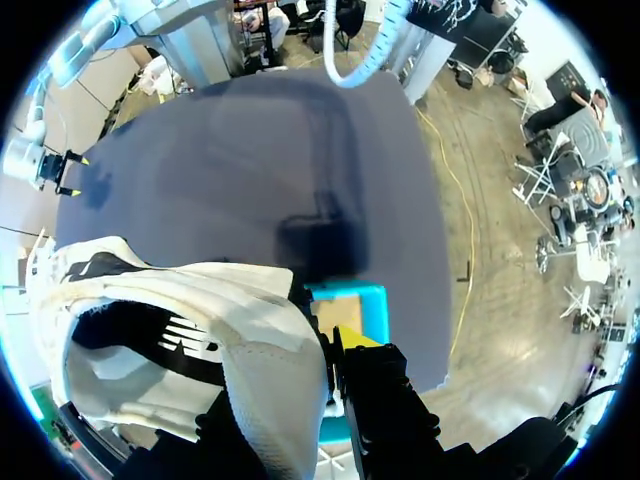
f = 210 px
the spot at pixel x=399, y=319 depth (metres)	0.431
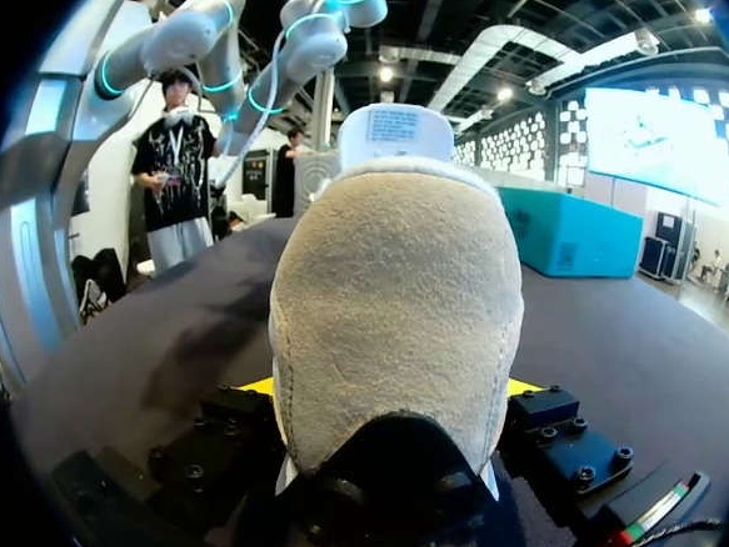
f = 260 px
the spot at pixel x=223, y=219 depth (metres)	3.030
